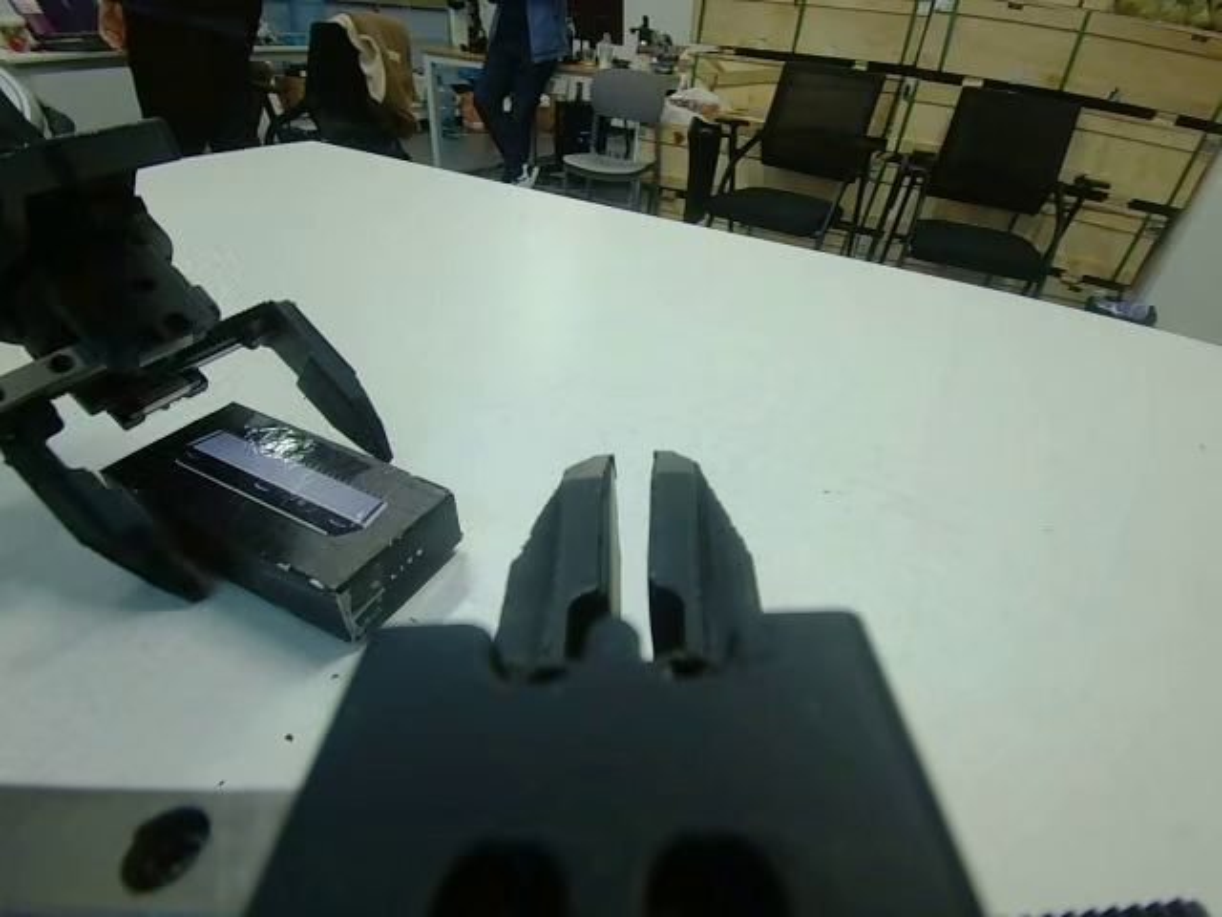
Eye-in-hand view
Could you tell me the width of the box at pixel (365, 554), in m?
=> 0.06
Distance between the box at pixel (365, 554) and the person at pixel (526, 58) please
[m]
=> 3.83
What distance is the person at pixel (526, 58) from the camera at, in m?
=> 3.11
